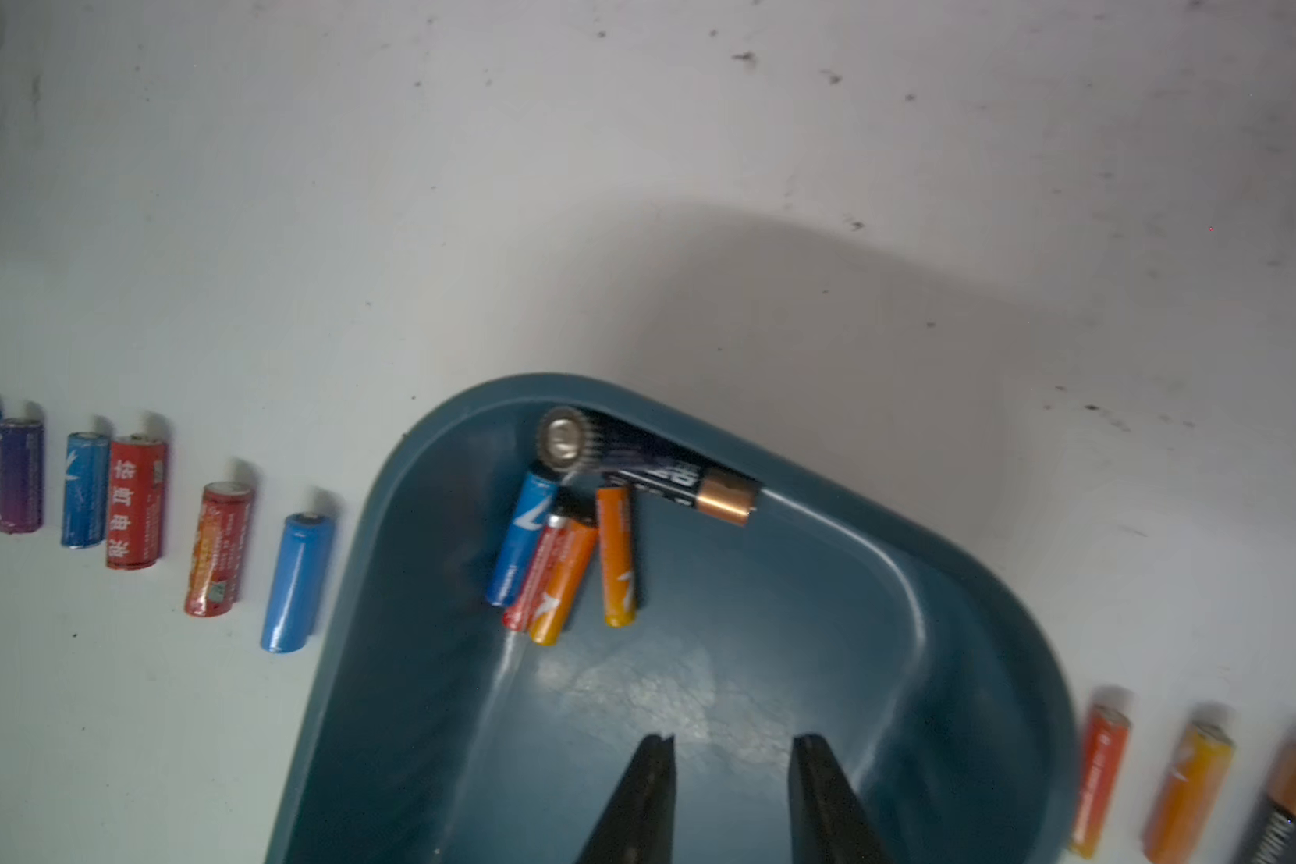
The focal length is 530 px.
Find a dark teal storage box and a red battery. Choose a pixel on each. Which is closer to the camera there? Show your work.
Dark teal storage box: pixel (819, 619), depth ≈ 17.2 cm
Red battery: pixel (137, 453), depth ≈ 19.5 cm
Compare the depths: 17.2 < 19.5
Closer to the camera: dark teal storage box
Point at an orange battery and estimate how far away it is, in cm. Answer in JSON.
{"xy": [1204, 752], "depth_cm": 15.3}
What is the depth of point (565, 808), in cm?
19.3
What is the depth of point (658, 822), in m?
0.080
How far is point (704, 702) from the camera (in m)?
0.181
